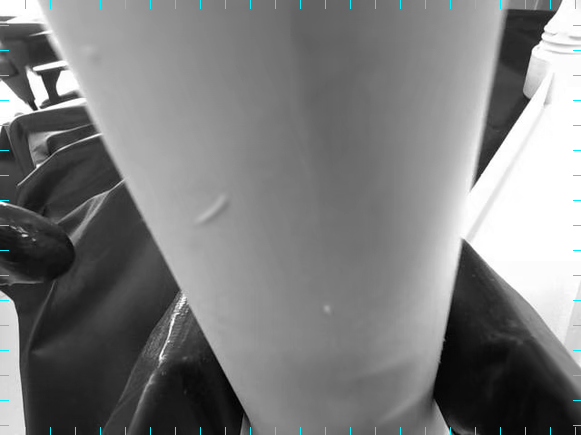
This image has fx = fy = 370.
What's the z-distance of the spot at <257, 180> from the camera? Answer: 4.9 cm.
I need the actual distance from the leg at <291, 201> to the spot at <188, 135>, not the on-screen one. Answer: 1.6 cm.
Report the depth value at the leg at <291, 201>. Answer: 5.0 cm.
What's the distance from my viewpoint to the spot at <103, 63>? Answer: 4.5 cm.
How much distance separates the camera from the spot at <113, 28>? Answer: 4.2 cm.
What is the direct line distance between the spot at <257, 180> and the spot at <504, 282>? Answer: 4.7 cm.
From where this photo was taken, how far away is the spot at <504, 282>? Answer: 6.4 cm.
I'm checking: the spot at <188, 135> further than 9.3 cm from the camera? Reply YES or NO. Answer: NO.
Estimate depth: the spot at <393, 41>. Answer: 4.2 cm.
